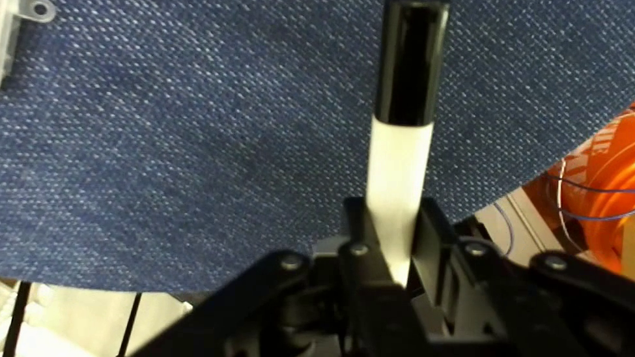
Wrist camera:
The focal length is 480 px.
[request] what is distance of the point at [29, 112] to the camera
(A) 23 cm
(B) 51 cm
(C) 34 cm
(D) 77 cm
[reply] (A) 23 cm
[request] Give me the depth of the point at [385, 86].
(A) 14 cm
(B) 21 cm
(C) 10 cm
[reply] (A) 14 cm
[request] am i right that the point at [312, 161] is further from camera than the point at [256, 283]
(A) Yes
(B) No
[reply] (A) Yes
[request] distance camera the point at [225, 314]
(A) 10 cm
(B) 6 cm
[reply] (A) 10 cm
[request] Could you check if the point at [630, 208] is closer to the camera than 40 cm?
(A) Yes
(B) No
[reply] (B) No
